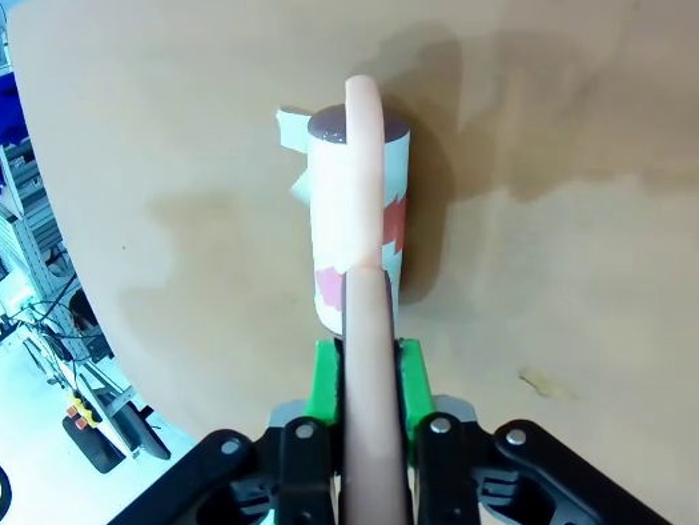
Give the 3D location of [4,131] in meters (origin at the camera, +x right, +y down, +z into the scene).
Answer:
(-0.924, -0.344, 1.019)

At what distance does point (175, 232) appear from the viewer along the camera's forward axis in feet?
1.176

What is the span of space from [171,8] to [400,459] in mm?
261

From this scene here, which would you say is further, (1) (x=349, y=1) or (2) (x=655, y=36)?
(1) (x=349, y=1)

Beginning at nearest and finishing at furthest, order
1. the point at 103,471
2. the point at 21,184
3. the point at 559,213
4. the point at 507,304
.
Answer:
the point at 559,213
the point at 507,304
the point at 21,184
the point at 103,471

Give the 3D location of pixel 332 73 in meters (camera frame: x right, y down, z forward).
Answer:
(-0.009, -0.086, 0.208)

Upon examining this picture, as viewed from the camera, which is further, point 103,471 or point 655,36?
point 103,471

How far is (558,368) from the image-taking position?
22.1 cm

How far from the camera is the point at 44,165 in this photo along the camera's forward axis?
470 millimetres

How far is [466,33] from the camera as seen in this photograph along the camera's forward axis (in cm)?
16.5

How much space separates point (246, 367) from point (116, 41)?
0.282 meters

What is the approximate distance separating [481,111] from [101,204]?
0.377 meters

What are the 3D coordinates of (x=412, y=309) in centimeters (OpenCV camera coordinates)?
(3.3, 2.5, 25.7)

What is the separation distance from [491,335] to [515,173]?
0.088 meters

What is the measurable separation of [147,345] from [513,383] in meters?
0.450

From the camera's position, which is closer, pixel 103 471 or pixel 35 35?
pixel 35 35

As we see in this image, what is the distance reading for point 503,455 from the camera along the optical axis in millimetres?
100

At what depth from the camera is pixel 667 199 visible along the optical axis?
151mm

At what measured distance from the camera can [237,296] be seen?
35.3cm

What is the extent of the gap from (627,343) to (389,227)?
0.121 m

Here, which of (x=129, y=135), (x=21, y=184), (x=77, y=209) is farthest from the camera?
(x=21, y=184)

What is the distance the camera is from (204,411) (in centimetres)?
54.5

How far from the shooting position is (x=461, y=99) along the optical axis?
0.594ft
